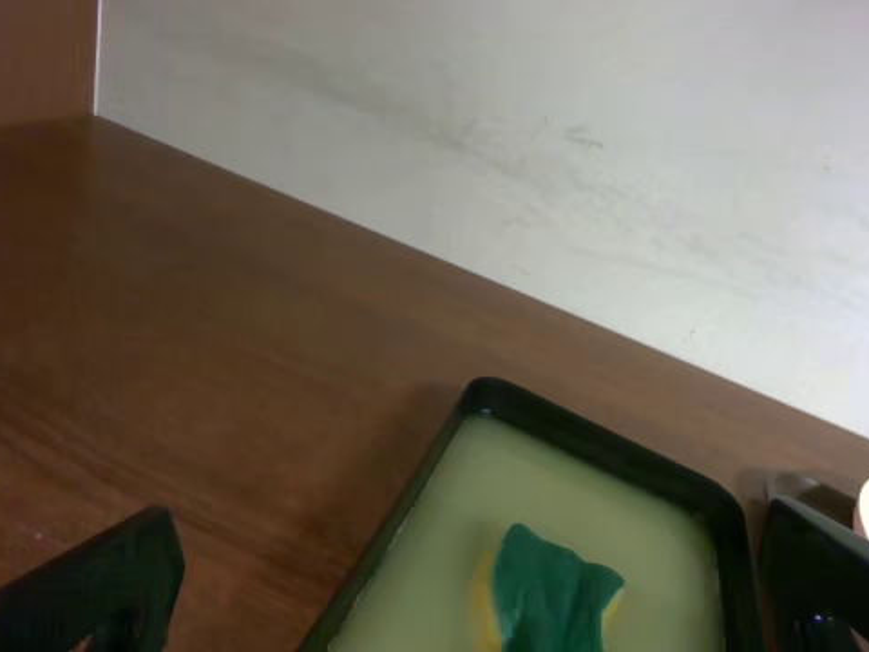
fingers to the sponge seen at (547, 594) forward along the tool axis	13.5 centimetres
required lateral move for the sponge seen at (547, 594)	right
